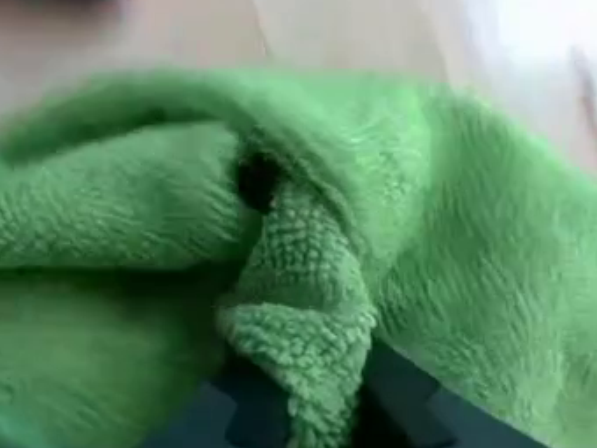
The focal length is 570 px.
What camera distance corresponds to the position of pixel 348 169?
0.310 feet

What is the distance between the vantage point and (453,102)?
0.115 metres

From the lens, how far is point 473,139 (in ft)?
0.370

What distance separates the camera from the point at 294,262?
0.086m

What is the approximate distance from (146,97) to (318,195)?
38 millimetres

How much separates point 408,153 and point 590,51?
0.116 meters

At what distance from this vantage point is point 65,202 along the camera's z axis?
9.1 cm

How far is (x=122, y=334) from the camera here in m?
0.095

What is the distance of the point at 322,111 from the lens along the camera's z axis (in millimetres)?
100

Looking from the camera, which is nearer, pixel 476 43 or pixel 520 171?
pixel 520 171

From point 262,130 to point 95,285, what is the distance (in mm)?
39

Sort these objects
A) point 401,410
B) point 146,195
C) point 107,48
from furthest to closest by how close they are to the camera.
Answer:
1. point 107,48
2. point 146,195
3. point 401,410

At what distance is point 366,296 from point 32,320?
56mm

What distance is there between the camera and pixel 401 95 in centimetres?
11.2

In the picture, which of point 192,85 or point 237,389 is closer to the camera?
point 237,389

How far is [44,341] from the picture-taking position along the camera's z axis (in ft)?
0.304

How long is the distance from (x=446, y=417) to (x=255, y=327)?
28mm

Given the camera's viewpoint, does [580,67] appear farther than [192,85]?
Yes

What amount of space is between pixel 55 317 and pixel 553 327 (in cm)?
9.1

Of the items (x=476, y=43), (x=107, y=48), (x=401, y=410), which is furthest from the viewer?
(x=476, y=43)

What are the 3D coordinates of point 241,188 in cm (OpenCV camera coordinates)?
(-1.0, -0.6, 9.5)

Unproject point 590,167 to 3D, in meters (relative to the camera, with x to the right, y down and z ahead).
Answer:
(0.091, -0.018, 0.185)

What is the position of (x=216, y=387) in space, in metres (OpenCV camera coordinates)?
(-0.011, 0.021, 0.073)
